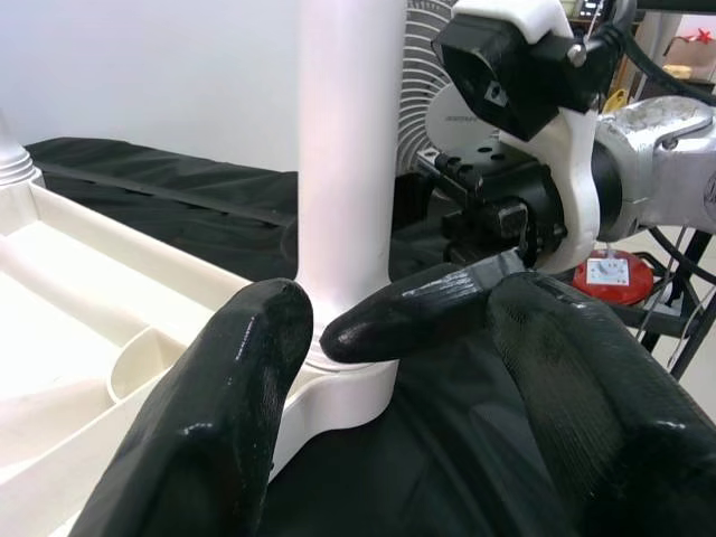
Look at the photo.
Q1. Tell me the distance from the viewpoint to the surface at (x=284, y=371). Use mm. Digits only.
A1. 81

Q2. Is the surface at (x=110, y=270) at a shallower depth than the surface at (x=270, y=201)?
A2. yes

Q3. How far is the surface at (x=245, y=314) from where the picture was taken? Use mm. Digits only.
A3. 77

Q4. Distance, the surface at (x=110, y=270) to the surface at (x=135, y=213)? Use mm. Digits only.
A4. 103

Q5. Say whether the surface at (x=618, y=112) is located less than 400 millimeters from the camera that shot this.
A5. yes

